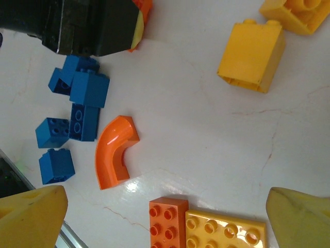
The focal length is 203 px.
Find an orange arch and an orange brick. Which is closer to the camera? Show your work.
Orange arch: at (116, 149), depth ≈ 22.4 cm
Orange brick: at (167, 222), depth ≈ 17.6 cm
Comparison: 17.6 < 22.4
Closer to the camera: orange brick
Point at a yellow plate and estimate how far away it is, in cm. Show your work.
Pixel: (224, 232)
Edge pixels: (185, 228), (266, 228)
Span in pixels = 266 - 185 = 81 px
Real span ≈ 6.4 cm
Depth = focal length × real span / span in pixels = 203 × 6.4 / 81 = 16.0 cm
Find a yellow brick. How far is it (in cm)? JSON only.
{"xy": [251, 55], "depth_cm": 13.5}
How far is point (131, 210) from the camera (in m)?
0.226
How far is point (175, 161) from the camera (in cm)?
19.8
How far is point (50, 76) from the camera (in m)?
0.356
